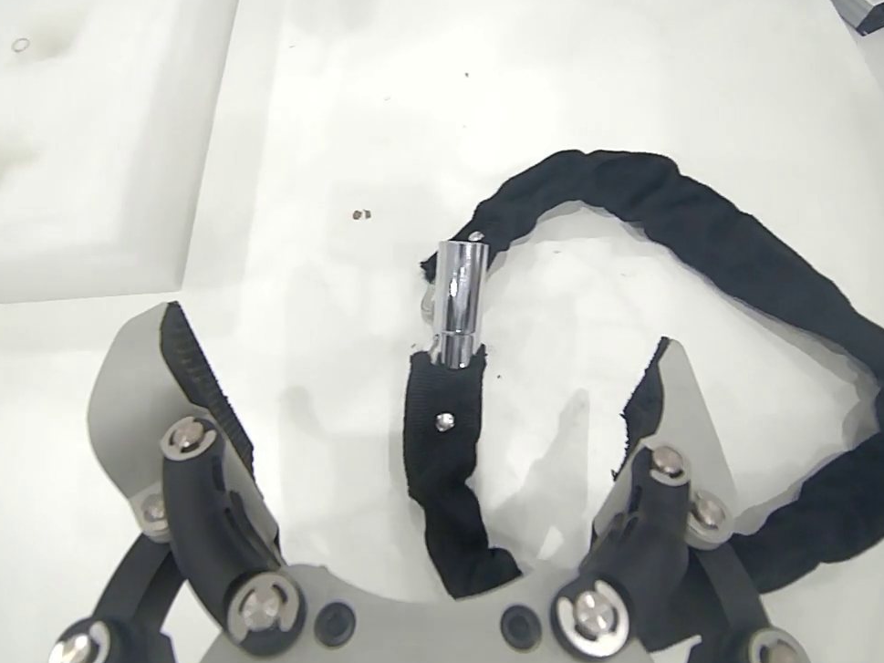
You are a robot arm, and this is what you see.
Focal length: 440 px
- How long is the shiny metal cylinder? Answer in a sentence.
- I'd say 47 millimetres.
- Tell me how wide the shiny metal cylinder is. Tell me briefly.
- Something like 17 millimetres.
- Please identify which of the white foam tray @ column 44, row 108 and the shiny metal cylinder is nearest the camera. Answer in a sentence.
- The shiny metal cylinder is the nearer one.
